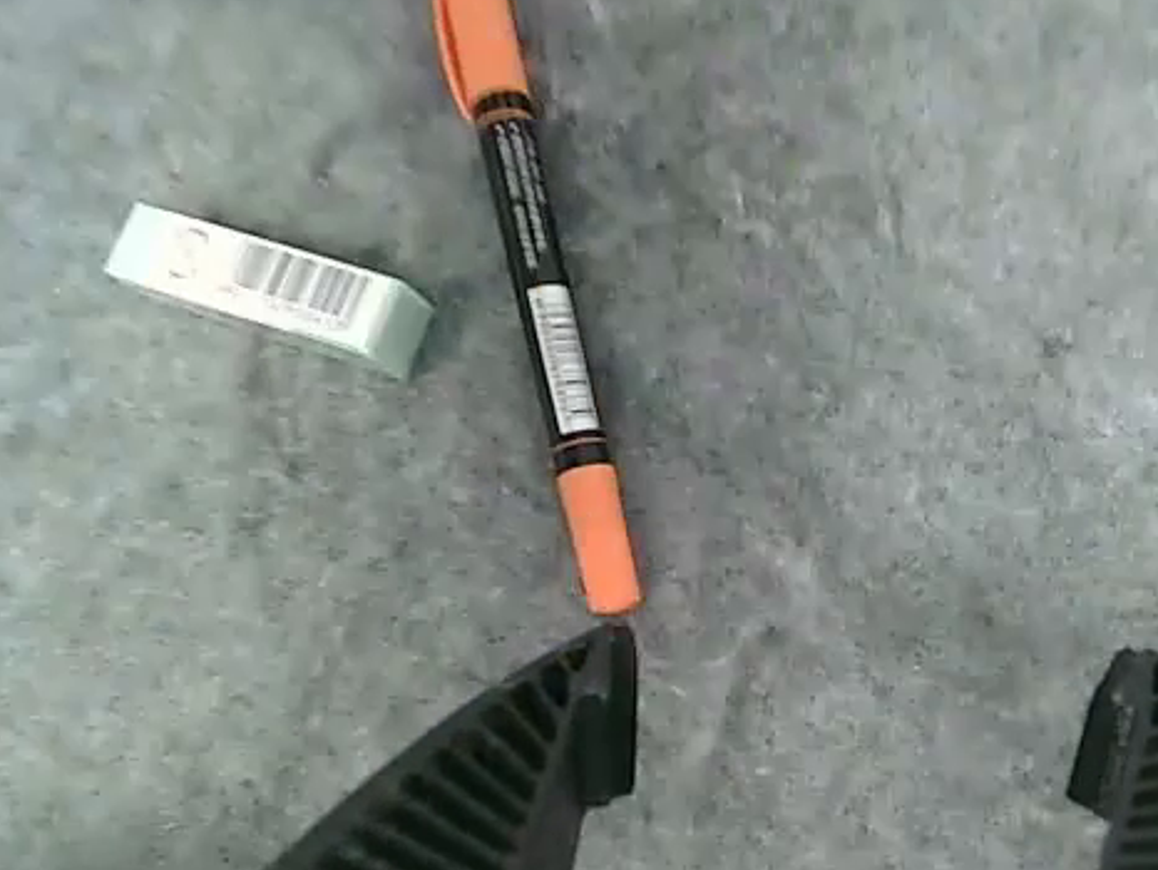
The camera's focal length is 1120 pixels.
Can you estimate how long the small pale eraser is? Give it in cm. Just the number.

6.2

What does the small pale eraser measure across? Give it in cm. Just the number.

1.5

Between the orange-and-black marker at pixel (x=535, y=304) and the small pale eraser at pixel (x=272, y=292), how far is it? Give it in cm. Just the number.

4.9

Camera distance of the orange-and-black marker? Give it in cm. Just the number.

20.6

